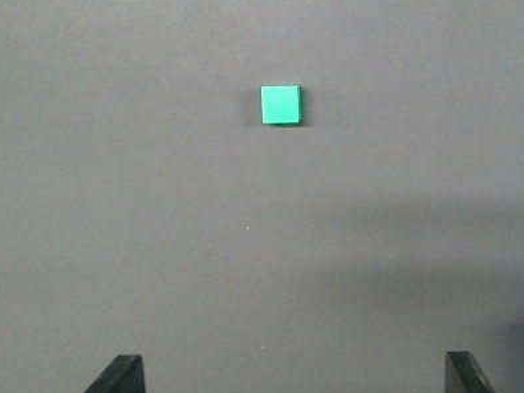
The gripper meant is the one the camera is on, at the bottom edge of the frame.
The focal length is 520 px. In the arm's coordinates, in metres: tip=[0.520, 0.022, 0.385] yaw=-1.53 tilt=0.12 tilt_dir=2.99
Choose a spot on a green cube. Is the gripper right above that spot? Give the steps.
Green cube: at (279, 100)
Spot straight below the gripper: (327, 176)
Gap right in the picture ≈ -0.045 m
Gap up in the picture ≈ 0.080 m
Picture right, in the arm's axes = (cos(yaw), sin(yaw)) = (cos(-1.53), sin(-1.53)) = (0.041, -0.999)
Picture up, in the arm's axes = (-sin(yaw), cos(yaw)) = (0.999, 0.041)
Move = gap right · picture right + gap up · picture up = -0.045 · (0.041, -0.999) + 0.080 · (0.999, 0.041) = (0.078, 0.048) m
Target = tip + move = (0.520, 0.022) + (0.078, 0.048) = (0.598, 0.070) m
Distance to move = √(0.078² + 0.048²) = 0.092 m
Lined up (within 0.02 m)? 0.092 ≥ 0.02, so no
